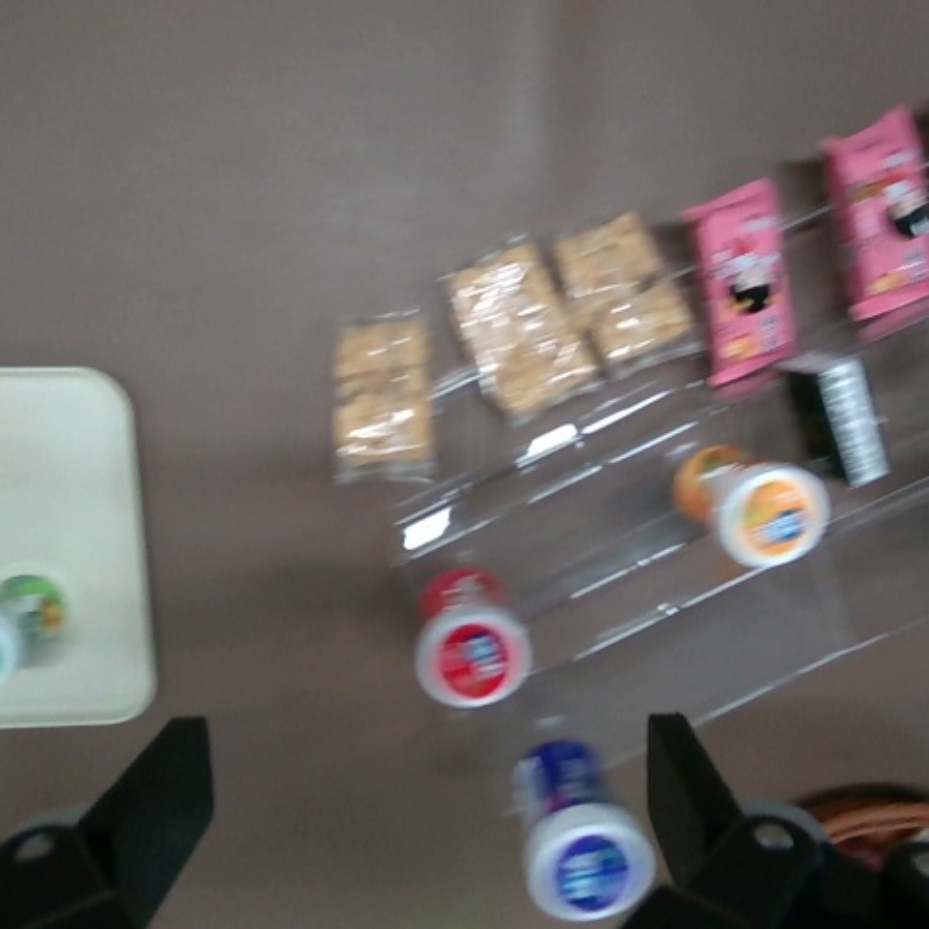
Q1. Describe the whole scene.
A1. A clear tiered rack sits at an angle on a brownish surface, with clear-wrapped tan snacks, pink packets, a dark box and white-lidded containers on or near it. At the left edge is a pale tray holding a container with a green label. Two black gripper fingers reach in from the bottom, and part of a brown, basket-like object shows at the lower right.

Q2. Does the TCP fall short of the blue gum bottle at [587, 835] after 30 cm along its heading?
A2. no

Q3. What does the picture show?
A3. A robot gripper's view of packaged snacks and small white-lidded containers on and around a clear tiered rack, with a pale tray at the left.

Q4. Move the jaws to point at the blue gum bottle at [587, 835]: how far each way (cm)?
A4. I'd say 5.9 cm to the right and 15.1 cm down.

